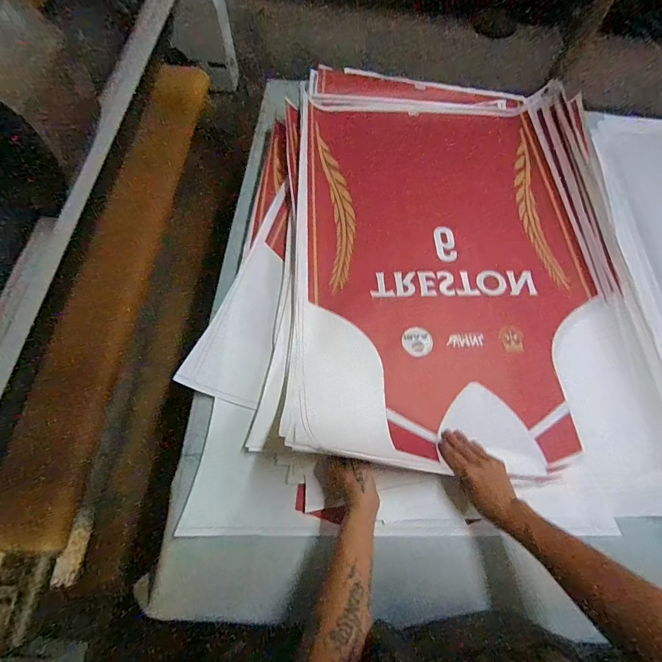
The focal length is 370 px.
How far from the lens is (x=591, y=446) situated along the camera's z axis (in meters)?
0.621

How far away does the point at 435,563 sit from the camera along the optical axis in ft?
1.857

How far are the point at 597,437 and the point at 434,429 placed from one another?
28.5cm

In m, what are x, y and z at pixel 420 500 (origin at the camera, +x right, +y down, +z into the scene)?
(0.144, 0.273, 0.581)

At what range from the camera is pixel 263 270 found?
758mm

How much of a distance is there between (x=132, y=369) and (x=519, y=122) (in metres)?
1.147

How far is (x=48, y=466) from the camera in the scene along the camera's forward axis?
2.218 ft

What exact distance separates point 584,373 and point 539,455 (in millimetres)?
187

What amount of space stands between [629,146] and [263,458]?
131.2cm

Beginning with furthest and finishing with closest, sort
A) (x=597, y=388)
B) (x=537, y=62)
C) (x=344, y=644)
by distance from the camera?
(x=537, y=62) > (x=597, y=388) > (x=344, y=644)

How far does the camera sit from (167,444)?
920 millimetres

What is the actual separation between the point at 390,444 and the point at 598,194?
767 millimetres

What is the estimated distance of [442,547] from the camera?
583mm

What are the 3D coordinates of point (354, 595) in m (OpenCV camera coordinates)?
(0.027, 0.304, 0.413)

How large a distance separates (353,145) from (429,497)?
82.7 cm

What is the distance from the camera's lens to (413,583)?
544mm

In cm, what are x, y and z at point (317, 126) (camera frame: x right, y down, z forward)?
(-3.2, -49.8, 92.5)

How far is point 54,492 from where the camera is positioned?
68.2cm

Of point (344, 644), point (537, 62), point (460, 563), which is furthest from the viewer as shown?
point (537, 62)

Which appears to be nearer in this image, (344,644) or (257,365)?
(344,644)

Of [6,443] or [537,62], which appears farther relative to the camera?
[537,62]

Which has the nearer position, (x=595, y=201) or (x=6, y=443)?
(x=6, y=443)

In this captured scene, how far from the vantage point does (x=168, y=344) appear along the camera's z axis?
965mm
